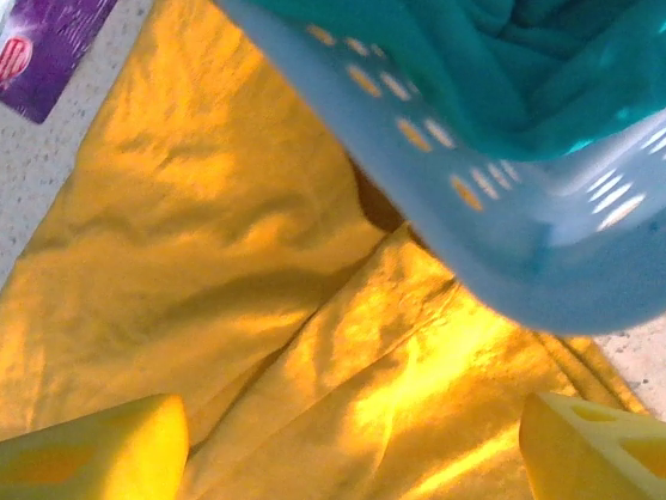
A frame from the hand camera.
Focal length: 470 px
Distance from camera to the basket at (536, 239): does it exceed 17 cm? Reply YES or NO.
NO
At what distance from the camera does the purple snack packet at (34, 24) appear? Answer in cm. Round it.
~21 cm
What's the straight distance from the purple snack packet at (34, 24) over to the basket at (536, 239)? Answer in cm. Round it.
~24 cm
Would the surface at (179, 468) be more than 5 cm from the camera in this shot? Reply YES or NO.
YES
